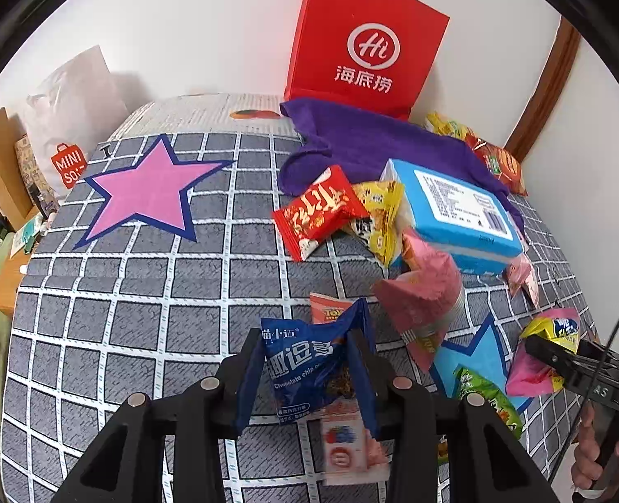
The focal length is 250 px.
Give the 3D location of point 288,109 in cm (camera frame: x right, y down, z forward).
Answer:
(-3.0, -21.1, 33.2)

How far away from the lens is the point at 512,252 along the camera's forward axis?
0.20 m

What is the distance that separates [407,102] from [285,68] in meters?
0.24

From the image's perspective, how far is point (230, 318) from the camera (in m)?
0.15

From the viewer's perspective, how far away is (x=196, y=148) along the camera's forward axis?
265mm

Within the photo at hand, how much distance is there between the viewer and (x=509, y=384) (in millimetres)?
152

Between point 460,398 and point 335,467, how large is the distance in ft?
0.32

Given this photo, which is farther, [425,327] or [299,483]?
[425,327]

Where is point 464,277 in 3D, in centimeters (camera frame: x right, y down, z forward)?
(16.0, 2.3, 22.4)

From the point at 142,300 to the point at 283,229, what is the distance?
0.12 meters

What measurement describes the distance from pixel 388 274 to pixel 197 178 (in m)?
0.21

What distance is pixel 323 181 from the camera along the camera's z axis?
19.6cm

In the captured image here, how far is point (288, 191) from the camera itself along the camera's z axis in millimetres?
236

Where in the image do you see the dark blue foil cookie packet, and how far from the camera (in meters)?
(306, 368), 0.110 meters

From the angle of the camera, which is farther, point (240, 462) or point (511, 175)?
point (511, 175)

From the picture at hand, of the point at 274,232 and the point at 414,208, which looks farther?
the point at 274,232

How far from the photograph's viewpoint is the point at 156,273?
161 mm

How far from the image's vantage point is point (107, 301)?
0.445ft
